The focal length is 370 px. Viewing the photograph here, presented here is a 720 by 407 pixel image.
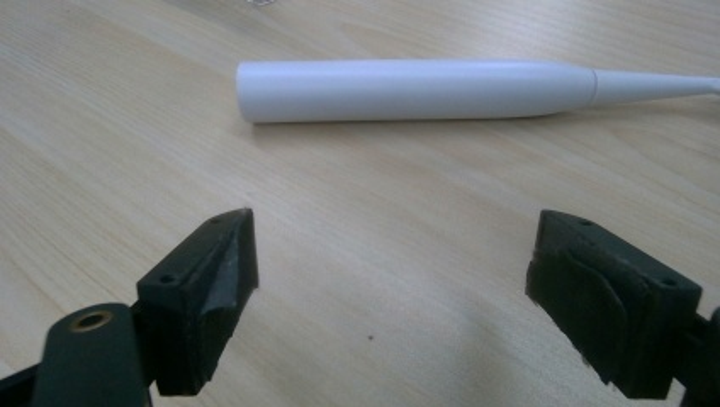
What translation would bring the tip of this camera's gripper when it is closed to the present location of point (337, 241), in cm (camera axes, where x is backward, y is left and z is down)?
(-2.6, 1.7, 0.8)

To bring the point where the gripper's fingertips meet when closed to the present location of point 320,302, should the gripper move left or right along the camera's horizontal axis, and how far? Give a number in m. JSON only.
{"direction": "left", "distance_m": 0.022}

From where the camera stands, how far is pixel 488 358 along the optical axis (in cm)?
11.7

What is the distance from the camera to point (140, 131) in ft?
0.56

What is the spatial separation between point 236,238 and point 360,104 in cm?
9.1

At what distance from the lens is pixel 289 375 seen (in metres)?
0.12

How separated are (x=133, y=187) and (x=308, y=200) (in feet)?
0.25

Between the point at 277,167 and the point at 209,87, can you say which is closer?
the point at 277,167

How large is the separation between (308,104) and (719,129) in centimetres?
18.0

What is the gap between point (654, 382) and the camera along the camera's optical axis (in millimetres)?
64

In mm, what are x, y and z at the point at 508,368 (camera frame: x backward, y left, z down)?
(-115, -47, 52)

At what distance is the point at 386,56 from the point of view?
19.1cm

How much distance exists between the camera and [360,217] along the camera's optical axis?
0.14 m

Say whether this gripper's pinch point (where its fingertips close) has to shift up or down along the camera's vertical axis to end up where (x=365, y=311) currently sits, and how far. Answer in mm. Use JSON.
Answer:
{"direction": "down", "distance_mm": 30}

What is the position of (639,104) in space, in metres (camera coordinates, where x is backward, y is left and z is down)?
(-0.169, -0.129, -0.046)

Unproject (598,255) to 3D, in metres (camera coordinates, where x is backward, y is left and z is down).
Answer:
(-0.072, -0.047, 0.010)

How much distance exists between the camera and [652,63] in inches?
7.27

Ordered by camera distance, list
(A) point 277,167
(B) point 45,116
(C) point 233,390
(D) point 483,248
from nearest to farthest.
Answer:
(C) point 233,390 < (D) point 483,248 < (A) point 277,167 < (B) point 45,116

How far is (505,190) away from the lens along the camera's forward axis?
14.8cm

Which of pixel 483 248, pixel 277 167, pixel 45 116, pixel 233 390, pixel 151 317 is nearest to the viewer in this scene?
pixel 151 317

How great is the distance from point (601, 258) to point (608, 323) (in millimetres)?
12

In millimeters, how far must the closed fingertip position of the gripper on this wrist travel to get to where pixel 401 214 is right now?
32

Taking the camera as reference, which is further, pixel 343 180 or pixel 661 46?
pixel 661 46

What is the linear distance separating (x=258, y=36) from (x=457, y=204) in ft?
0.47

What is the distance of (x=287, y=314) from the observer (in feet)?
0.41

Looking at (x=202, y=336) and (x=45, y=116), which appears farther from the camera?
(x=45, y=116)

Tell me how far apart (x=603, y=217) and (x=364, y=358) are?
105mm
